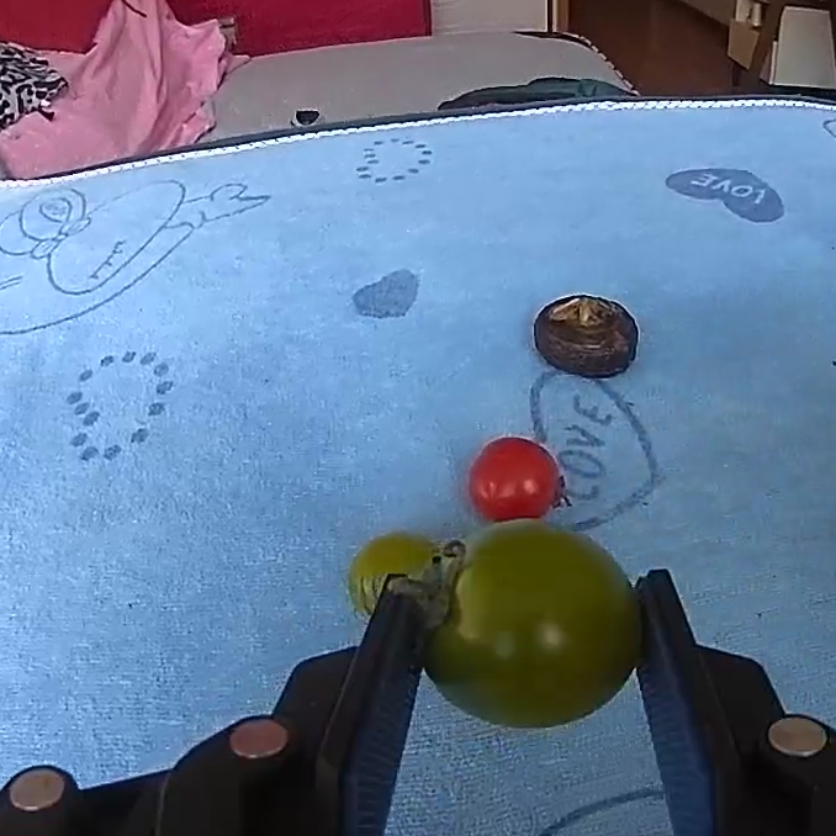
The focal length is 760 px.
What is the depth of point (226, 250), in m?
0.370
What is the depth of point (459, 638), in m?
0.101
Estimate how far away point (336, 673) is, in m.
0.088
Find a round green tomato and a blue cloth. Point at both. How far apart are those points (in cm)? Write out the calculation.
Round green tomato: pixel (538, 640), depth ≈ 10.0 cm
Blue cloth: pixel (79, 496), depth ≈ 24.8 cm
Offset in the image plane ≈ 16.9 cm
Depth offset = 24.8 - 10.0 = 14.8 cm
Distance = √(offset in the image plane² + depth offset²) = √(16.9² + 14.8²) = 22.5 cm
